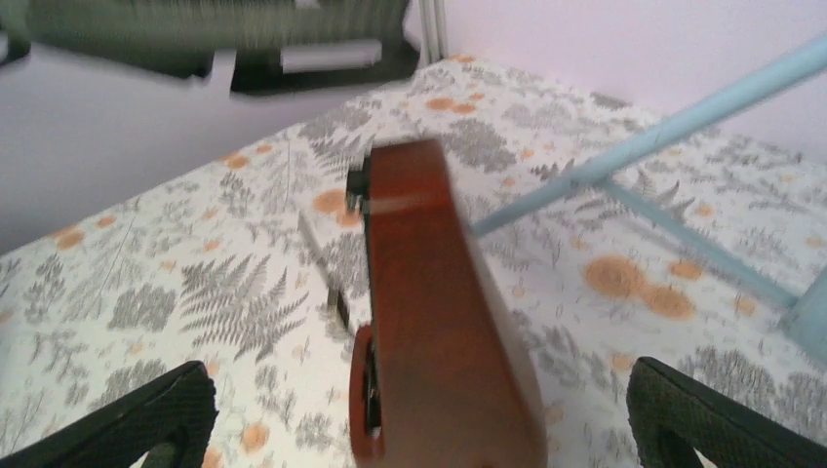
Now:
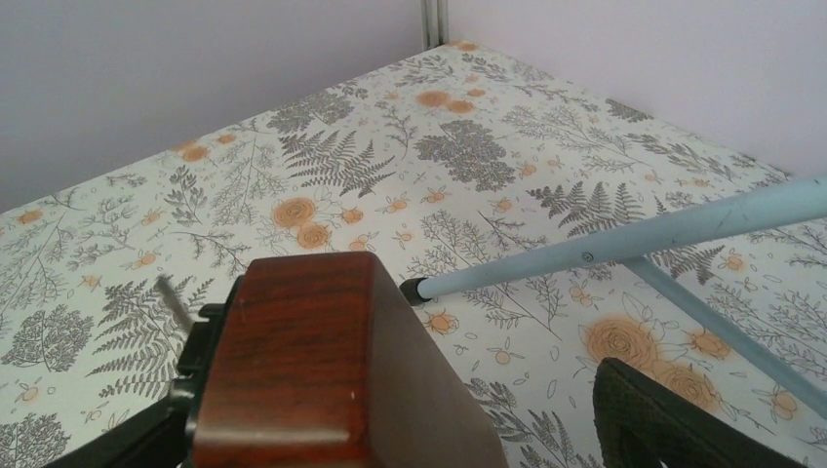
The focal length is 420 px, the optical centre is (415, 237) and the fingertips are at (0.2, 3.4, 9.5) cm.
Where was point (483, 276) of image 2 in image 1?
[498, 219]
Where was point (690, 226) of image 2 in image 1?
[638, 148]
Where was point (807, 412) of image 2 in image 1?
[762, 309]
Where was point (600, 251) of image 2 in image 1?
[582, 177]
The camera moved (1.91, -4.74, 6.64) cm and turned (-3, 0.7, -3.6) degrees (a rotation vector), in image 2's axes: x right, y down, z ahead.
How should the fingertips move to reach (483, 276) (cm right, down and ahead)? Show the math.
Same point in image 1: (498, 219)
Lens distortion: small
Corrected for the turn = (498, 219) rotated by (3, -0.7, 3.6) degrees = (495, 202)
Shift in y = 202 - 276 = -74 px
Pixels from centre = 202 - 237 = -35 px
Depth = (focal length * move down - pixels from centre * move ahead) / shift = (420 * (-4.74) - (-35) * 6.64) / (-74) = (-1990.8 - (-232.4)) / (-74) = -1758.4 / (-74) = 23.8 cm
Right of the camera = (x - centre x) * depth / focal length = (483 - 415) * 23.8 / 420 = 3.9 cm
Down from the camera = (y - centre y) * depth / focal length = (276 - 237) * 23.8 / 420 = 2.2 cm
Offset = (right, down, depth) - fingertips = (3.9, 2.2, 23.8) - (0.2, 3.4, 9.5) = (3.7, -1.2, 14.3) cm
Between the fingers? no
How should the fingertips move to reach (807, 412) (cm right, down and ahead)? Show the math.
Same point in image 1: (762, 309)
Lens distortion: small
Corrected for the turn = (762, 309) rotated by (3, -0.7, 3.6) degrees = (746, 307)
Shift in y = 307 - 412 = -105 px
Pixels from centre = 307 - 237 = 70 px
Depth = (focal length * move down - pixels from centre * move ahead) / shift = (420 * (-4.74) - 70 * 6.64) / (-105) = (-1990.8 - 464.8) / (-105) = -2455.6 / (-105) = 23.4 cm
Right of the camera: about 22.0 cm
Down from the camera: about 9.9 cm
Offset = (right, down, depth) - fingertips = (22.0, 9.9, 23.4) - (0.2, 3.4, 9.5) = (21.8, 6.5, 13.9) cm
Between the fingers? no
